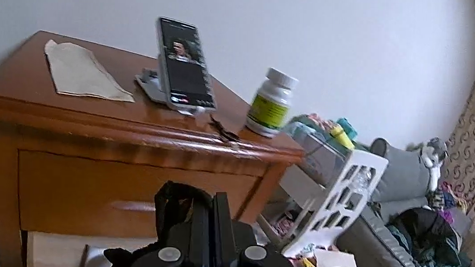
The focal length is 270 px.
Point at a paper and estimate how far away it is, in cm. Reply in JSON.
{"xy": [77, 72], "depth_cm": 33.6}
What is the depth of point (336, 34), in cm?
81.3
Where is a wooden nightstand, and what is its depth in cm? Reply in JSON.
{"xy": [72, 165], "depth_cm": 27.9}
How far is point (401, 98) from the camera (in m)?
1.185
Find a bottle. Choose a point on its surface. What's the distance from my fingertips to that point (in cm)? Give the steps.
Where the fingertips would meet: at (206, 199), depth ≈ 13.1 cm
Bottle: at (272, 100), depth ≈ 38.3 cm
Forward = object depth - fingertip depth = 38.3 - 13.1 = 25.2 cm
Right of the fingertips ≈ 9.6 cm
Down from the fingertips ≈ -7.6 cm
Straight-line distance = √(forward² + right² + down²) = √(25.2² + 9.6² + (-7.6)²) = 28.0 cm
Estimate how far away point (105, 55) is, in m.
0.486
